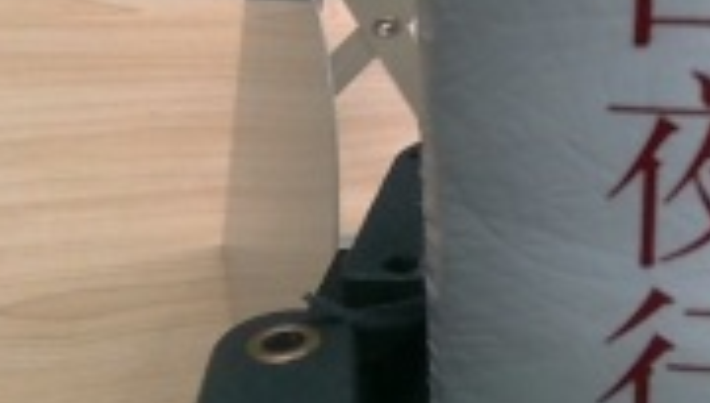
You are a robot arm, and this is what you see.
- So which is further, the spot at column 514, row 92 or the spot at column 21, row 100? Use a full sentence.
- Depth comparison of the spot at column 514, row 92 and the spot at column 21, row 100: the farther is the spot at column 21, row 100.
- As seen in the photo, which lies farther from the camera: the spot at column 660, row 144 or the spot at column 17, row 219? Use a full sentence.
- Between the spot at column 660, row 144 and the spot at column 17, row 219, the greater distance from the camera belongs to the spot at column 17, row 219.
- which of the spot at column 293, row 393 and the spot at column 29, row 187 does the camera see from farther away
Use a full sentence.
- Of the spot at column 293, row 393 and the spot at column 29, row 187, the one with the larger depth is the spot at column 29, row 187.
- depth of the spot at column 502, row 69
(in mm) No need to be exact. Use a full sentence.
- Relative to the camera, the spot at column 502, row 69 sits at a depth of 61 mm.
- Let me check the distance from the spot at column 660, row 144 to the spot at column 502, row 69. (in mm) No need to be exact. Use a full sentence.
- The estimated distance from the spot at column 502, row 69 to the spot at column 660, row 144 is 13 mm.
